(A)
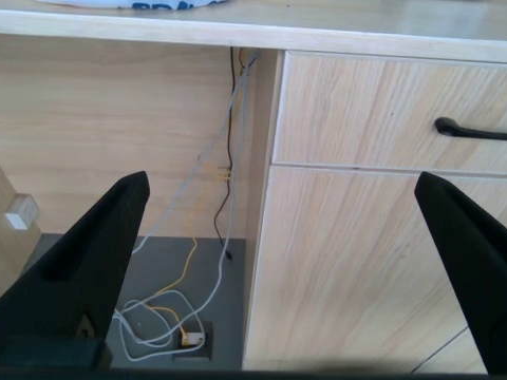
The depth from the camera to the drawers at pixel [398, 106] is 325mm.
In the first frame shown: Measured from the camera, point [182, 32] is 280mm away.
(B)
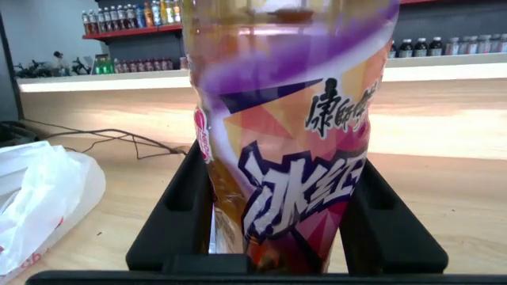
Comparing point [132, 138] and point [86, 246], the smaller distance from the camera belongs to point [86, 246].
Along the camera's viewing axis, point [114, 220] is 365mm out.
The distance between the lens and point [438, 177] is 385mm.
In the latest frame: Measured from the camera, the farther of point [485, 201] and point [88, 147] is point [88, 147].
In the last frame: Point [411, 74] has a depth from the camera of 356mm.
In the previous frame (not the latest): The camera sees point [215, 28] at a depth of 278mm.
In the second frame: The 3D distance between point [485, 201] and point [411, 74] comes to 190mm.
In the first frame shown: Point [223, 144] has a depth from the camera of 868mm.
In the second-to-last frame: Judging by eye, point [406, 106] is 326mm from the camera.
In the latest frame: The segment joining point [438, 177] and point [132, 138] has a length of 645mm.
